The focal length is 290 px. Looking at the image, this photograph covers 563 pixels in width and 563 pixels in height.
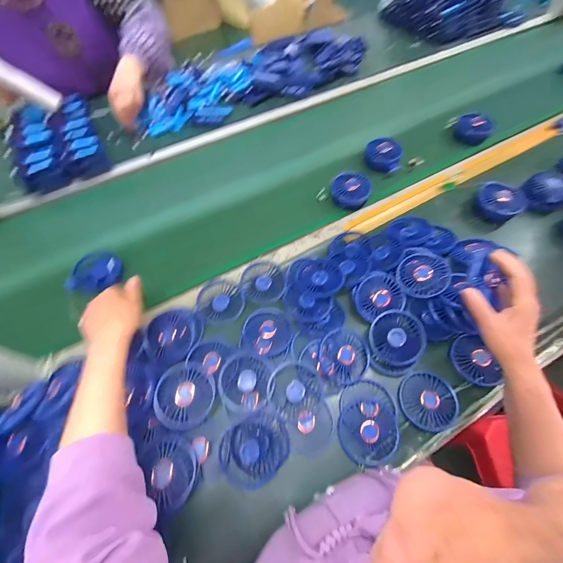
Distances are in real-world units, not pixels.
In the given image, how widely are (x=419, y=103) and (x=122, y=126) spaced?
3.149 feet

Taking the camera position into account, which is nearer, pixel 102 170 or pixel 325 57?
pixel 102 170

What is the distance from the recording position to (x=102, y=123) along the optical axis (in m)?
0.874

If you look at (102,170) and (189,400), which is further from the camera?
(102,170)

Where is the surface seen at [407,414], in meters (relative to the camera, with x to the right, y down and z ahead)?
(0.196, 0.209, 0.455)

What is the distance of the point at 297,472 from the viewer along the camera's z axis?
41.5 cm

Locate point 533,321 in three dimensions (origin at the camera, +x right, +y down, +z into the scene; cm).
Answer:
(32.1, 5.1, 37.2)

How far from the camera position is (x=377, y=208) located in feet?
2.088

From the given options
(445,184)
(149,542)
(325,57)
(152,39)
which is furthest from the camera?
(325,57)

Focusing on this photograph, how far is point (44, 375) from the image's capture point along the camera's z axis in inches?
19.25

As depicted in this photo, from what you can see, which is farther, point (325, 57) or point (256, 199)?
point (325, 57)

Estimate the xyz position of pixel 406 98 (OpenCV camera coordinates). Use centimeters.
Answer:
(42.6, -62.2, 99.1)

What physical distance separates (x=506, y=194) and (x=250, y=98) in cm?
69.7

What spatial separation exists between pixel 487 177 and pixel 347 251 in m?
0.726

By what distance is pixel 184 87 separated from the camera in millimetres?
821

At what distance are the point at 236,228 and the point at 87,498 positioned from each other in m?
0.599

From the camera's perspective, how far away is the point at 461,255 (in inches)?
22.17

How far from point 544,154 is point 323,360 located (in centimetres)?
86.9

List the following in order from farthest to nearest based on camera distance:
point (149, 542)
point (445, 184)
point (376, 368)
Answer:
point (445, 184), point (376, 368), point (149, 542)

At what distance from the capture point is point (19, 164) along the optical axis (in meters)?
0.676

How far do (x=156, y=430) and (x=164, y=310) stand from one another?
0.630ft

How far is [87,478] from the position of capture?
0.275 meters

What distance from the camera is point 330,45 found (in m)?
0.928
